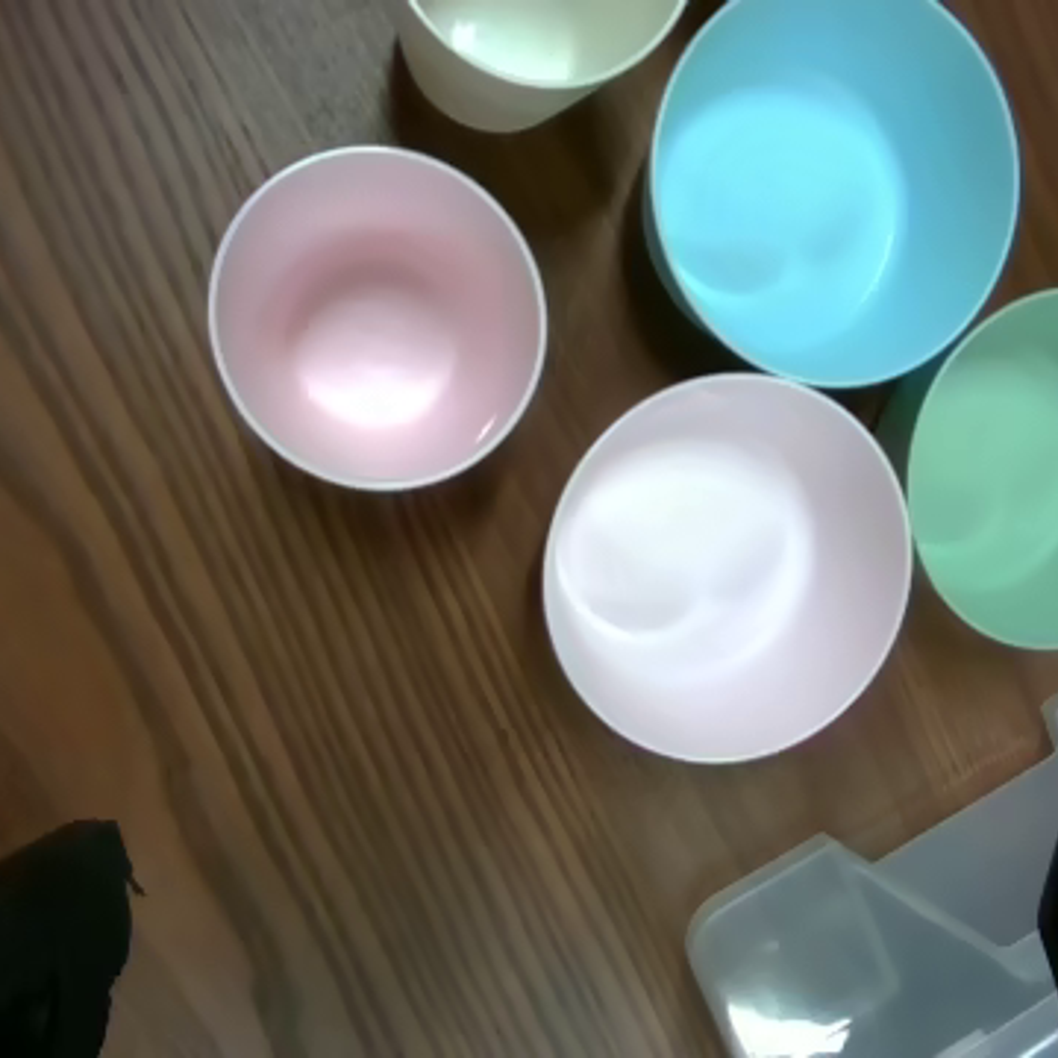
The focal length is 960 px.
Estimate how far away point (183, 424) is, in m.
0.29
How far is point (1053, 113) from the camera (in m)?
0.34
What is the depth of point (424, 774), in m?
0.32
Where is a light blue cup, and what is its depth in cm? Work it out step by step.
Position in the image: (836, 171)
Edge pixels: (650, 193), (1018, 193)
Apparent size = 1018 - 650 = 368 px
Real size: about 11.4 cm
Distance from the camera = focal length * real size / apparent size = 960 * 11.4 / 368 = 29.7 cm
